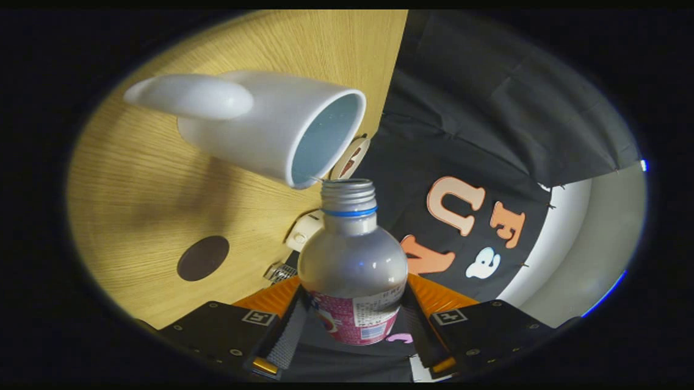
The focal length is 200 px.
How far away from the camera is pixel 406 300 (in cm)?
10.8

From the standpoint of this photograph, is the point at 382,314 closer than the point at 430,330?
No

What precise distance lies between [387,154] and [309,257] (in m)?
0.713

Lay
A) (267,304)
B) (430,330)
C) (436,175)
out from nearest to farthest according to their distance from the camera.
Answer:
(430,330)
(267,304)
(436,175)

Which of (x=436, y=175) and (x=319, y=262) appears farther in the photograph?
(x=436, y=175)

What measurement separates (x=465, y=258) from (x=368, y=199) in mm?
825

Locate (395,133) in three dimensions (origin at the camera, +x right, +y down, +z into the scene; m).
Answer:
(0.197, -0.291, 0.759)

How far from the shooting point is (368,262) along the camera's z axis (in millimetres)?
95

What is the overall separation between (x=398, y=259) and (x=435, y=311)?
0.137 ft

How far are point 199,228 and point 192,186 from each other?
6.9cm

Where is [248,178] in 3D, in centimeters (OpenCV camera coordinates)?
(-12.6, -2.4, 22.7)

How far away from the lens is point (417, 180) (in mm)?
736

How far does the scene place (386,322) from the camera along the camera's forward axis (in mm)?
108

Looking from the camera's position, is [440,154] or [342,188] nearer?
[342,188]

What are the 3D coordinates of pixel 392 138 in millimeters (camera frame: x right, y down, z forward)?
(183, -266, 760)

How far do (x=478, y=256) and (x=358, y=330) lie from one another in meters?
0.828

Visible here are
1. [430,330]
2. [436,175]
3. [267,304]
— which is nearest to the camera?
[430,330]

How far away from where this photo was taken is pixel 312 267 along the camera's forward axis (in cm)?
10.2

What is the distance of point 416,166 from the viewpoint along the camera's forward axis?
737 millimetres

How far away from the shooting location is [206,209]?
0.178 m

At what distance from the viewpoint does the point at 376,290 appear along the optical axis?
92mm

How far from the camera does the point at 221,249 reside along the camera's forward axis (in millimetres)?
238

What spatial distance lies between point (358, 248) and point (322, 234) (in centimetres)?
2.4
